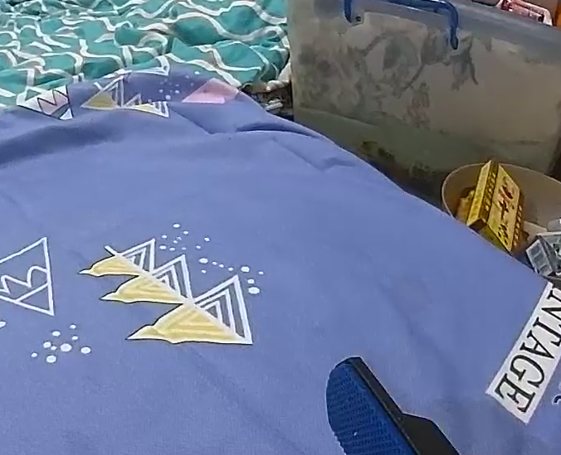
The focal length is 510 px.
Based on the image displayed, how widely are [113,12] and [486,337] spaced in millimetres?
1243

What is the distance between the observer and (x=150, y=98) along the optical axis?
0.662 m

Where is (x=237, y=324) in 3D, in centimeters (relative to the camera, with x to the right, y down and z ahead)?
(-2.7, 6.4, 33.4)

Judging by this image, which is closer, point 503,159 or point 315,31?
point 503,159

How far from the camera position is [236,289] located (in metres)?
0.364

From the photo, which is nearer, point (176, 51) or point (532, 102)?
point (532, 102)

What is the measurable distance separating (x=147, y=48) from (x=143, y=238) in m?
0.632

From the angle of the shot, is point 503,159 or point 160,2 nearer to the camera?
point 503,159

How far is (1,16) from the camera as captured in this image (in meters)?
1.379

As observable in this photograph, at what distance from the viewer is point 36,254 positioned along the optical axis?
383 mm

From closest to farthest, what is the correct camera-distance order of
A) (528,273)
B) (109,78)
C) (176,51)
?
(528,273) < (109,78) < (176,51)

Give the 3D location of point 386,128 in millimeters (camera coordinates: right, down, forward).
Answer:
(152, -134, 693)

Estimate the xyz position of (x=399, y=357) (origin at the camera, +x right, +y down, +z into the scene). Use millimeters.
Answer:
(81, 82, 319)

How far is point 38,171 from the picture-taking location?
0.501 metres

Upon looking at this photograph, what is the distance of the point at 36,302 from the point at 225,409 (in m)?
0.164

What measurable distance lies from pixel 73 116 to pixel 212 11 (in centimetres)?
47.4

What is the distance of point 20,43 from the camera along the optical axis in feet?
3.491

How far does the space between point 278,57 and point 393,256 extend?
567mm

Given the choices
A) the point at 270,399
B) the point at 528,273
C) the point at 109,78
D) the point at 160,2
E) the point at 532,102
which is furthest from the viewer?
the point at 160,2

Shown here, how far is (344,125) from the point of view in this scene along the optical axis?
739 mm

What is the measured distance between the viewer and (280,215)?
17.62 inches

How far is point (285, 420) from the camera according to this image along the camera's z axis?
0.895 feet

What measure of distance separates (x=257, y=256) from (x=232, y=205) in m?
0.077
